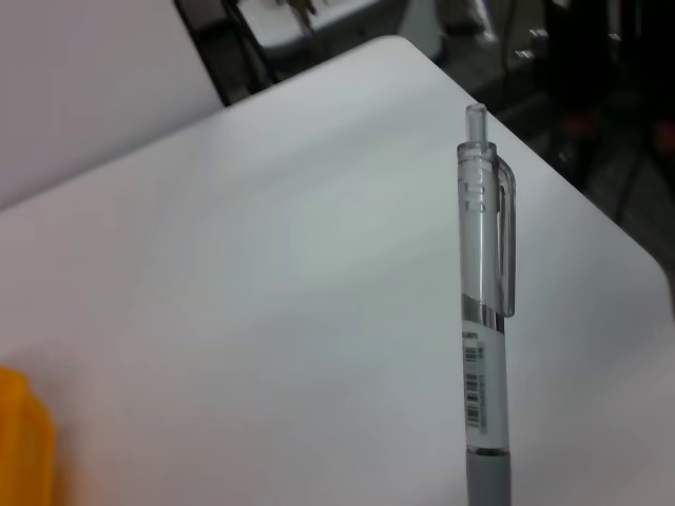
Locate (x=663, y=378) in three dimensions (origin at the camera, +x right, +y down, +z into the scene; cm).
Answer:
(17.0, 6.3, 33.1)

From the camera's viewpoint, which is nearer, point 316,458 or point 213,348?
point 316,458

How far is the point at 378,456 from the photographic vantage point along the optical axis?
0.35m

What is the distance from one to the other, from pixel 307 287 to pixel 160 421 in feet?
0.43

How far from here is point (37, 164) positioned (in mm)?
646

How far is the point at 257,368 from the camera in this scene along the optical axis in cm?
41.5

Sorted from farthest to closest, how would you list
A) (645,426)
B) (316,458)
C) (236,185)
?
1. (236,185)
2. (316,458)
3. (645,426)

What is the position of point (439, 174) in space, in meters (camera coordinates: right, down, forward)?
(0.084, -0.063, 0.495)

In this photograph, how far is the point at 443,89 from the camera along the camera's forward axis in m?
0.57

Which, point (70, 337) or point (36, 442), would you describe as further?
point (70, 337)

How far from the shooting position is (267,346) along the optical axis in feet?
1.40

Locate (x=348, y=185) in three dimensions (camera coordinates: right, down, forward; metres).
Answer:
(0.015, -0.057, 0.520)

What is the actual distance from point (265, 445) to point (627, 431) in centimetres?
19.3

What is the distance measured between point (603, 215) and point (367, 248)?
0.16 meters

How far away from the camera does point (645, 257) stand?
386 mm

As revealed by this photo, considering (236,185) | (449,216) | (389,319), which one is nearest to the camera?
(389,319)

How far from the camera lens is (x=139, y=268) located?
1.720 feet

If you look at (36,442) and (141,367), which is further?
(141,367)

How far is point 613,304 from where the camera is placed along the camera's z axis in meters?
0.37

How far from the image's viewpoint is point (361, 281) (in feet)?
1.45

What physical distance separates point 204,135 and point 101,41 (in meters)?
0.12

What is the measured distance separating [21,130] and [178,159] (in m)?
0.15

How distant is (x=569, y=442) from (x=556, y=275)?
0.367 feet
